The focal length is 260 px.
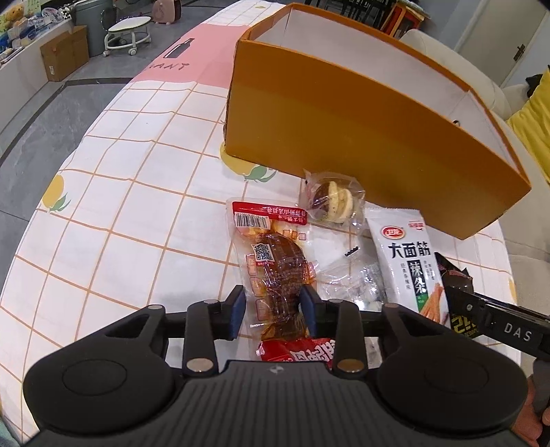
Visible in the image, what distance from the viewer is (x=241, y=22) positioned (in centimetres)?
43.8

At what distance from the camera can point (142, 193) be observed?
0.191m

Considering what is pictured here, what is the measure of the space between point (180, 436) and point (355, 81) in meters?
0.187

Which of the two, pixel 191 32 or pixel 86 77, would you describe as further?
pixel 86 77

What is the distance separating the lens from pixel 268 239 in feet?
0.547

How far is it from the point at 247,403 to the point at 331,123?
0.589 ft

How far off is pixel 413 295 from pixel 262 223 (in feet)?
0.405

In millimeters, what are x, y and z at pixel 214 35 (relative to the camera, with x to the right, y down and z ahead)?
(-117, -368, 374)

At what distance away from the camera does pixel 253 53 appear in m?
0.139

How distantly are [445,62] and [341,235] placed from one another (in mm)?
989

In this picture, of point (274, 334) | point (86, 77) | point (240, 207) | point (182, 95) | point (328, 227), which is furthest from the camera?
point (86, 77)

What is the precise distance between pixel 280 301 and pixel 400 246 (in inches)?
4.16

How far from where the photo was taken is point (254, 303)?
0.144 meters

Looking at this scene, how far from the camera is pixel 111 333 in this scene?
0.229ft

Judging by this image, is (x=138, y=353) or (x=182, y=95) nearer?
(x=138, y=353)

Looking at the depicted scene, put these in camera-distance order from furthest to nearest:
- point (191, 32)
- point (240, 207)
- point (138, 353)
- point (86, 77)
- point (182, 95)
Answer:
point (86, 77), point (191, 32), point (182, 95), point (240, 207), point (138, 353)

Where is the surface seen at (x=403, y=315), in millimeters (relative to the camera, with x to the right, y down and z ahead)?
(49, 33, 87)

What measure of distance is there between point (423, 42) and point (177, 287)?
1.121 m

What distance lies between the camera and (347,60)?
0.967 feet

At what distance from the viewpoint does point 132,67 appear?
93.4 centimetres

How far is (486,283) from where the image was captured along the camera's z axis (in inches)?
9.01

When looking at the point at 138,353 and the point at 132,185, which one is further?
the point at 132,185

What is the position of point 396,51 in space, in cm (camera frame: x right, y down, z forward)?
(16.4, -24.4, 26.1)
